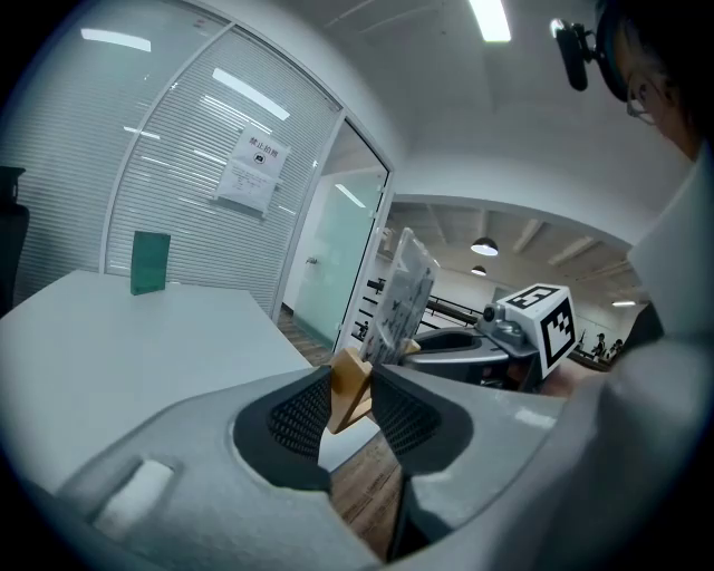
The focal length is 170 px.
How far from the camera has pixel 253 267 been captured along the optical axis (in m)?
1.019

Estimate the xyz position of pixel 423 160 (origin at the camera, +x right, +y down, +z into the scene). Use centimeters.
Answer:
(88.9, -161.5, 182.4)

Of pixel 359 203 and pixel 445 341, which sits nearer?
pixel 445 341

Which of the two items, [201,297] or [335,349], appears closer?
[201,297]

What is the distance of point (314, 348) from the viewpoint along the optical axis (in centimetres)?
203.4

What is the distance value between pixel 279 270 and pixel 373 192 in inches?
60.32

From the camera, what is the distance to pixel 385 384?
9.3 centimetres

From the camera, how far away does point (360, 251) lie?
6.545ft

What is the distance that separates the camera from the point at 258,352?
462 millimetres

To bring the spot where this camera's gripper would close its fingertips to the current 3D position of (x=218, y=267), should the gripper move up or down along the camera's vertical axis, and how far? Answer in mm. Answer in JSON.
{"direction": "up", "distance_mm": 152}

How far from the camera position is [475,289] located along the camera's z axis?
17.191 ft

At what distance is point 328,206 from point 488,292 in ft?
19.312

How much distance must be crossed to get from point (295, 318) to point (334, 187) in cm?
211.6

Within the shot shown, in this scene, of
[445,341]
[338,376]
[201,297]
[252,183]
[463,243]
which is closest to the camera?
[338,376]

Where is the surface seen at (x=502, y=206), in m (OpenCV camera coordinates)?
(1.571, -0.820, 1.367)

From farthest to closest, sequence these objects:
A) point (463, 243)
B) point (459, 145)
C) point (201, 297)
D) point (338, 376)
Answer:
point (463, 243) → point (459, 145) → point (201, 297) → point (338, 376)

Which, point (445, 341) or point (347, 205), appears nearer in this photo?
point (445, 341)

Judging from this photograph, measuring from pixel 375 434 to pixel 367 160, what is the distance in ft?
7.587

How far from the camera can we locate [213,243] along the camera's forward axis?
79.1 cm

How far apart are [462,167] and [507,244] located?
4713 mm

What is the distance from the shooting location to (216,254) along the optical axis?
2.695 ft

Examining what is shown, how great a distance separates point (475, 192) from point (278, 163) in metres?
1.902

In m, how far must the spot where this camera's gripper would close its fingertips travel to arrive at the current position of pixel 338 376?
0.024

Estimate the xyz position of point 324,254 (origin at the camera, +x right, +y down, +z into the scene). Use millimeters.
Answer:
(-436, -405, 2327)

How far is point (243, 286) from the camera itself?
994 mm

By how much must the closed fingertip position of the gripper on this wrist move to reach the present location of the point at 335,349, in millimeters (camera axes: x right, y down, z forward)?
(-265, 802, 1976)

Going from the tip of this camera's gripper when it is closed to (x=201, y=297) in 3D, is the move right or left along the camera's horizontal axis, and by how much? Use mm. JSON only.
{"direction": "left", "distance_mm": 735}
